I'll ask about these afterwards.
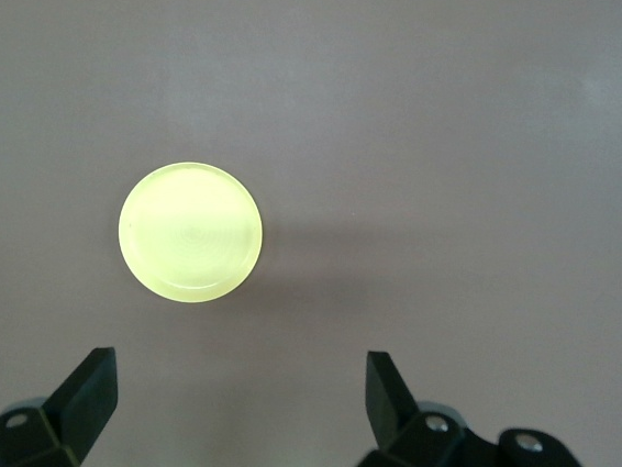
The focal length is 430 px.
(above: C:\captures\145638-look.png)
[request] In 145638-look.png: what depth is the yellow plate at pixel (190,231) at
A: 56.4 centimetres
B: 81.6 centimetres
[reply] A
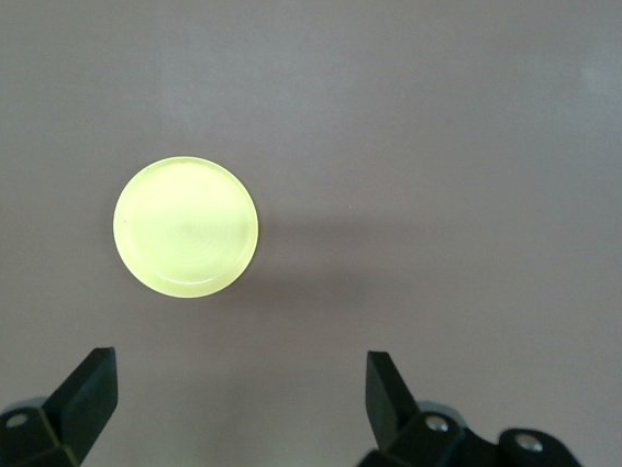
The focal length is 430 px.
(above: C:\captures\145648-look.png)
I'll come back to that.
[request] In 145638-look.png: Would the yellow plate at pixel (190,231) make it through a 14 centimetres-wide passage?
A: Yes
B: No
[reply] B
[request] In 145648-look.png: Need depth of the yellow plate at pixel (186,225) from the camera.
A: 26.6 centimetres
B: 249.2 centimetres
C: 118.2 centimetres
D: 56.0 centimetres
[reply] D
